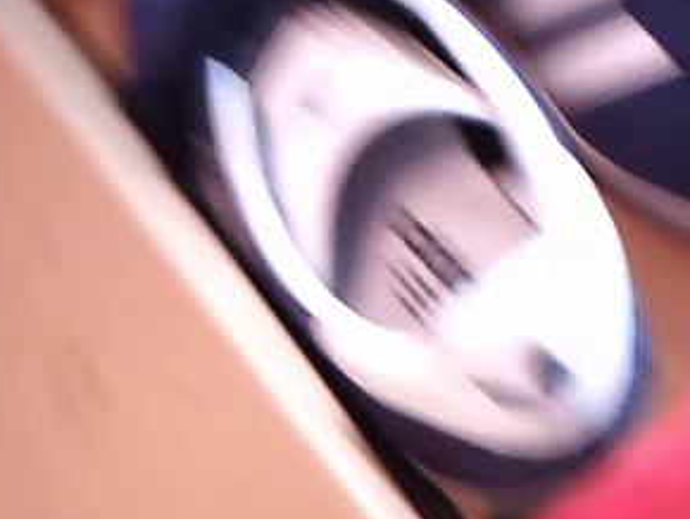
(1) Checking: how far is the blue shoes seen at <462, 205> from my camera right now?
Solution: 12.2 in.
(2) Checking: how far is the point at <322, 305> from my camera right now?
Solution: 10.4 in.
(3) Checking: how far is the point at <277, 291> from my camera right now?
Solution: 10.8 in.
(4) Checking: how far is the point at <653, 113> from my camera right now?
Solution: 12.4 in.
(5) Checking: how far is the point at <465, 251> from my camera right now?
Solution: 12.1 in.
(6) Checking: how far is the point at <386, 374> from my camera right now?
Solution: 9.8 in.
